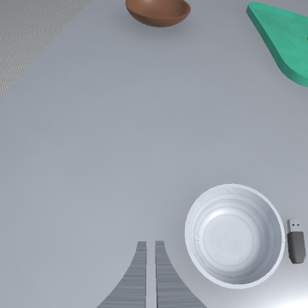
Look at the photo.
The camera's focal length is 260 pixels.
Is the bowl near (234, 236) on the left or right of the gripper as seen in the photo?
Right.
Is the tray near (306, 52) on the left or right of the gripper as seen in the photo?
Right.
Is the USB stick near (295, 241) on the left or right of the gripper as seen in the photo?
Right.
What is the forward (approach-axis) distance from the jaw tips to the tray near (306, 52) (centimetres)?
25.5 centimetres.
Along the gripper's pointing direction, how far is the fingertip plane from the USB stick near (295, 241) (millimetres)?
37 millimetres.
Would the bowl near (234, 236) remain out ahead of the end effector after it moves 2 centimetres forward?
Yes.
